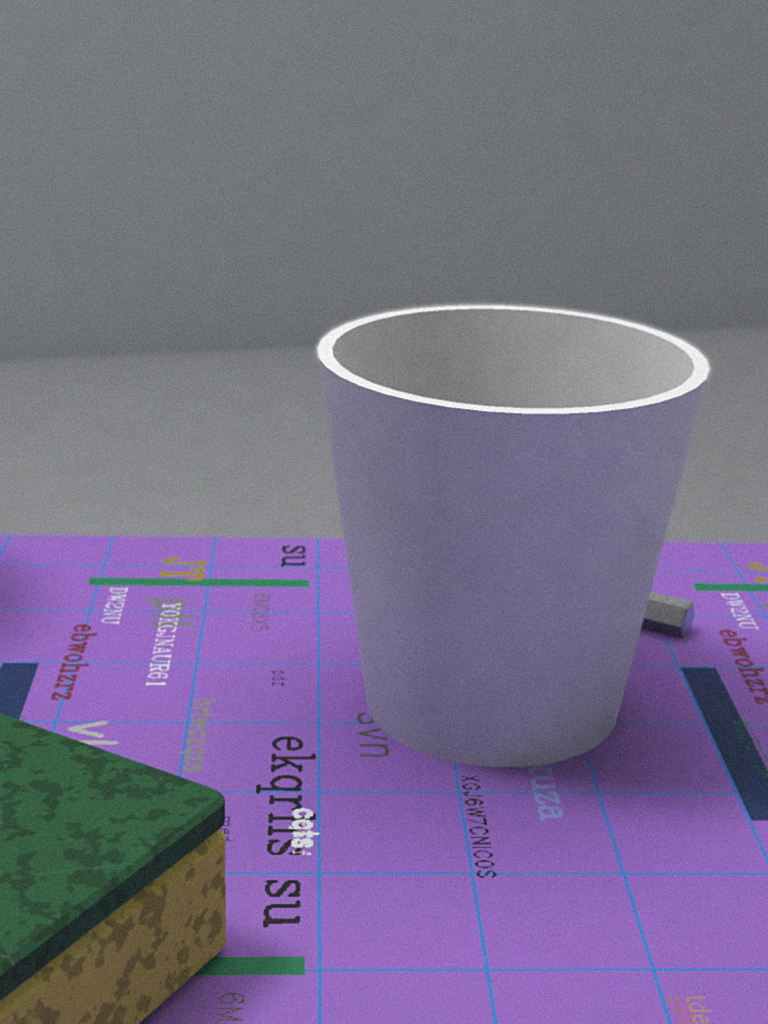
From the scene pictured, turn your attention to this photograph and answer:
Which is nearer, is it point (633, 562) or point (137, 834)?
point (137, 834)

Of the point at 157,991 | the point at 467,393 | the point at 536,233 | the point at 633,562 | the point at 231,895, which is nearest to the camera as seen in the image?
the point at 157,991

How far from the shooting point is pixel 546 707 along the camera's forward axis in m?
0.328

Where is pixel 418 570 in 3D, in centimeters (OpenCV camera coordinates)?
(0.7, 1.2, 31.6)

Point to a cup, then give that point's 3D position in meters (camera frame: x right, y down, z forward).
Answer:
(504, 516), at (0.023, 0.001, 0.304)

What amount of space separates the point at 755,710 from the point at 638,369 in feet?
0.266

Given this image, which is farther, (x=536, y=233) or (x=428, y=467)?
(x=536, y=233)

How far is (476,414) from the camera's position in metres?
0.294

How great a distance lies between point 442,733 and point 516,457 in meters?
0.067

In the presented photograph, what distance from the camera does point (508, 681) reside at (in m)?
0.323

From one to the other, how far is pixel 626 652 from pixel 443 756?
0.044 metres

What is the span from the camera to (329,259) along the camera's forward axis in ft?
9.929

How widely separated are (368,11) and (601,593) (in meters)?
2.719

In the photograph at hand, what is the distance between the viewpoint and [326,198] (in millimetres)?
2982

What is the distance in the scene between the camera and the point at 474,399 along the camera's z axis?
0.369 meters

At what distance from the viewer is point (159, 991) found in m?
0.257

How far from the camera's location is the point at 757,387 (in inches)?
114.63

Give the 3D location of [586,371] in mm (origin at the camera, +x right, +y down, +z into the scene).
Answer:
(46, -32, 362)
